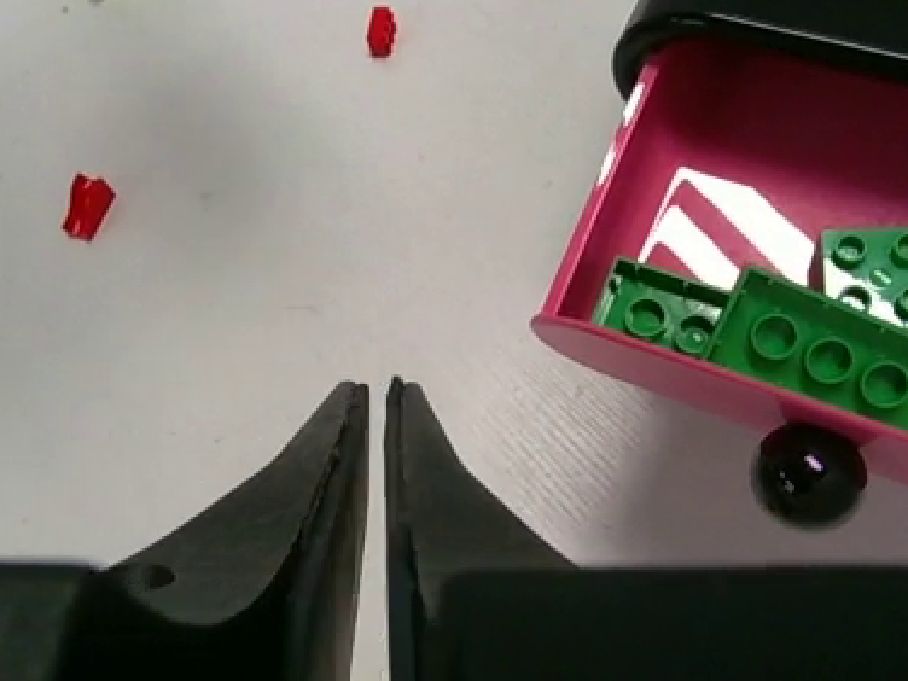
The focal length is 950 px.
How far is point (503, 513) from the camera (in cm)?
9.4
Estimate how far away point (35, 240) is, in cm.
53.7
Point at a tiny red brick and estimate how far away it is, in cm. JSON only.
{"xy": [382, 25], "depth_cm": 53.9}
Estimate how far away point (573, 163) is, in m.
0.485
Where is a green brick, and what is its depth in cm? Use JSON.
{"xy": [786, 334], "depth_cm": 27.0}
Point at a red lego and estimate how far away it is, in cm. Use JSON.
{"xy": [92, 194], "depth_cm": 52.7}
